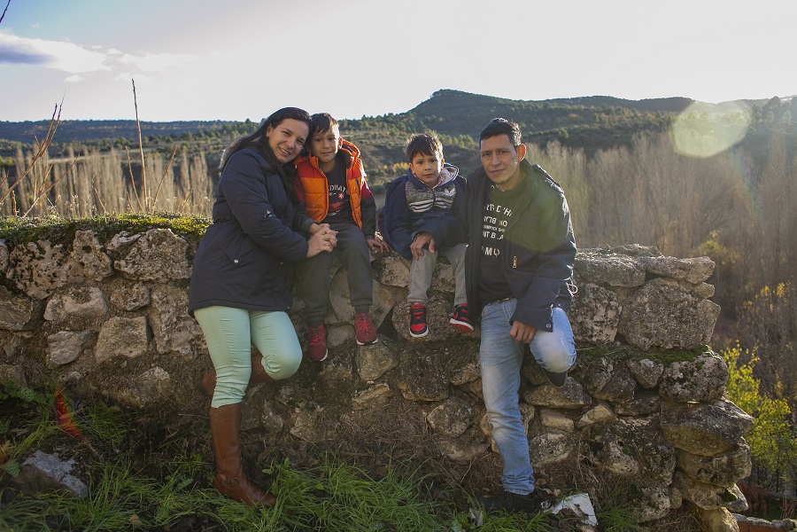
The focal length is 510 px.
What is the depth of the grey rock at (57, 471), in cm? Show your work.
Edges: (18, 476), (88, 489)
Real size ≈ 34.5 cm
Apparent size = √((88 − 18)² + (489 − 476)²) = 71 px
Depth = focal length × real size ÷ apparent size = 510 × 34.5 ÷ 71 = 247.8 cm
